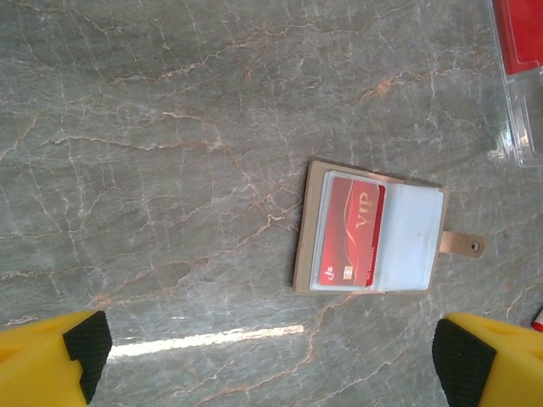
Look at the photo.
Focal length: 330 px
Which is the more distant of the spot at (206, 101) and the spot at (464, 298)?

The spot at (464, 298).

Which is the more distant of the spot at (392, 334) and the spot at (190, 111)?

The spot at (392, 334).

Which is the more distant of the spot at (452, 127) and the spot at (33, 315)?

The spot at (452, 127).

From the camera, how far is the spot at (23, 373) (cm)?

6.4 cm.

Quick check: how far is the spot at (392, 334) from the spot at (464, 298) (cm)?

10.4 cm.

